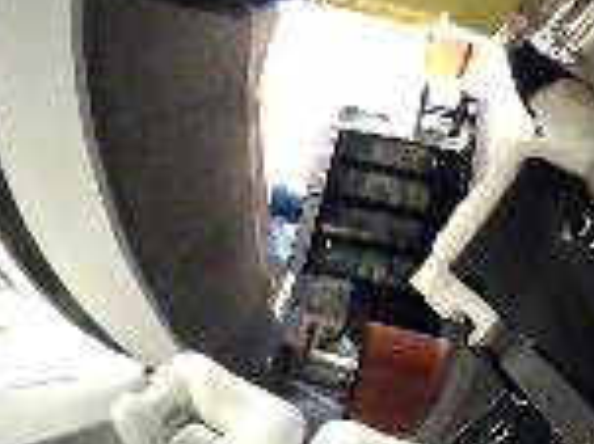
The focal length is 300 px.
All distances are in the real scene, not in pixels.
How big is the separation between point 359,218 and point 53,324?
4045 millimetres

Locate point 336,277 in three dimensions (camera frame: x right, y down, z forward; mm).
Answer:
(520, 723, 3902)

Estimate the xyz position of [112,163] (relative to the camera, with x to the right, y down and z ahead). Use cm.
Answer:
(-106.4, -37.8, 160.9)

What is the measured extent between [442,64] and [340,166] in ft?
6.94

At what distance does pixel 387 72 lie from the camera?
3855 millimetres

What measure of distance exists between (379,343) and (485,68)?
3621 mm

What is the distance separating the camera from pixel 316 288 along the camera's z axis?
13.729 ft

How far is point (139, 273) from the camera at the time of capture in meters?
1.95

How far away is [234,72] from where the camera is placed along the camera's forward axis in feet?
8.19

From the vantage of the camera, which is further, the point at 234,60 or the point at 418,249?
the point at 418,249

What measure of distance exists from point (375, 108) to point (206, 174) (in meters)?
2.65

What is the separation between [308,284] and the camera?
4205 mm

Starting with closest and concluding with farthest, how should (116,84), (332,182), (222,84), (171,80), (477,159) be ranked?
(116,84), (171,80), (222,84), (477,159), (332,182)

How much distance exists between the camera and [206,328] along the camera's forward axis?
2876 millimetres

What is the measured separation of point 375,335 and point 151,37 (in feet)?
9.38

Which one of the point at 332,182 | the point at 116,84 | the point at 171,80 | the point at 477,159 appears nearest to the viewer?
the point at 116,84

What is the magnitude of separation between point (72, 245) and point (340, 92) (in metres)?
3.70

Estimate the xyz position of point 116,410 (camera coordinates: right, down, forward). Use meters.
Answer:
(-0.270, 0.254, 0.336)

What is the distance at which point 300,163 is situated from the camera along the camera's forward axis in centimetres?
421.3

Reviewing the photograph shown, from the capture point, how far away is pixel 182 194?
2280 millimetres

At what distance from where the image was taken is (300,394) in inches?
160.69

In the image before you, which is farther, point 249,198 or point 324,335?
point 324,335

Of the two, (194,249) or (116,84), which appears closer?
(116,84)
